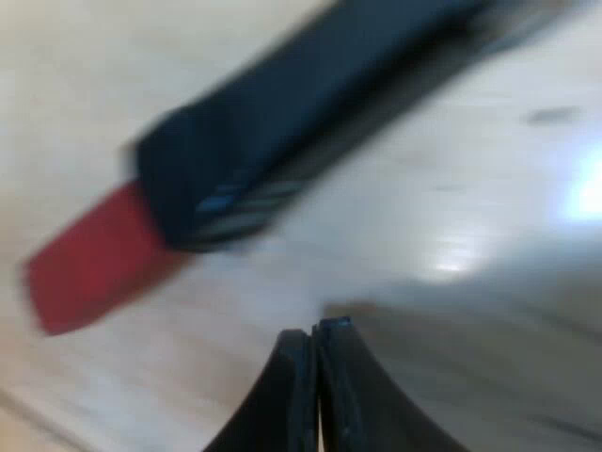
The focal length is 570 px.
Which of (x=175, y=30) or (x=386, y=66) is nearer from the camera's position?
(x=386, y=66)

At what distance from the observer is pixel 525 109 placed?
0.10 meters

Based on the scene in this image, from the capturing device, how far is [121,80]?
158 millimetres

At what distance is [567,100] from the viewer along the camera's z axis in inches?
3.97

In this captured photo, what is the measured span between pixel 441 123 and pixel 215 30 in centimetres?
6.2

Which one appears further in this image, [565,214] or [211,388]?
[211,388]

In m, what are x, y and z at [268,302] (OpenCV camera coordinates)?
(-0.010, 0.016, 0.141)

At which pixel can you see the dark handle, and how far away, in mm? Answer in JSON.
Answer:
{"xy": [302, 104], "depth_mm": 95}

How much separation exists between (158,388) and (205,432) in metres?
0.02

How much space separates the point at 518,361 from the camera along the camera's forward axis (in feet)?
0.37

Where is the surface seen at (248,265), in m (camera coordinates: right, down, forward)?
(-0.015, 0.007, 0.143)

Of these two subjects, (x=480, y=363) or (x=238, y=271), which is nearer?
(x=480, y=363)

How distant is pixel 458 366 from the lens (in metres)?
0.12

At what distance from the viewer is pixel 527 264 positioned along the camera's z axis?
0.11 meters

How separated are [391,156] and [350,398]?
0.169 ft

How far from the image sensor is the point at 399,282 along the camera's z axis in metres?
0.12

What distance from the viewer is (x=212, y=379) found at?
6.04 inches

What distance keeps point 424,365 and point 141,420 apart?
92mm
